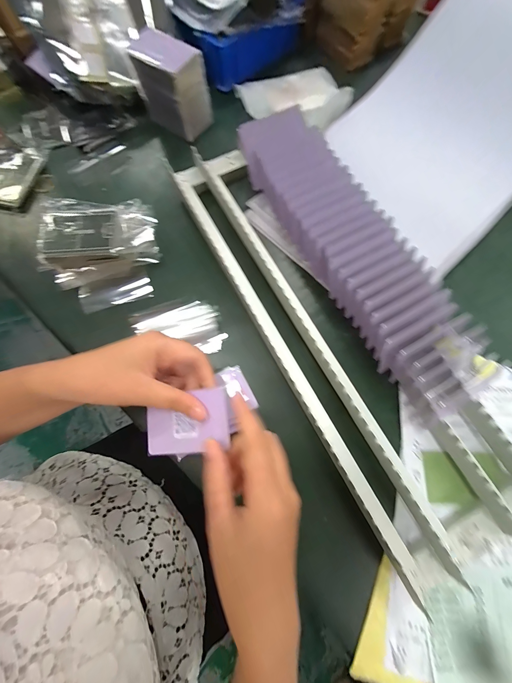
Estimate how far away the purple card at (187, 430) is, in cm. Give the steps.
Edges: (146, 421), (228, 421)
Physical span: about 7.5 cm
Span in pixels = 228 - 146 = 82 px
Focal length: about 270 px
Depth = focal length * physical span / span in pixels = 270 * 7.5 / 82 = 24.7 cm
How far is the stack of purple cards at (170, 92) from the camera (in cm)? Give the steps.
Edges: (151, 28), (192, 142)
Physical span: about 18.1 cm
Span in pixels = sqrt((192 - 151)^2 + (142 - 28)^2) = 121 px
Depth = focal length * physical span / span in pixels = 270 * 18.1 / 121 = 40.4 cm
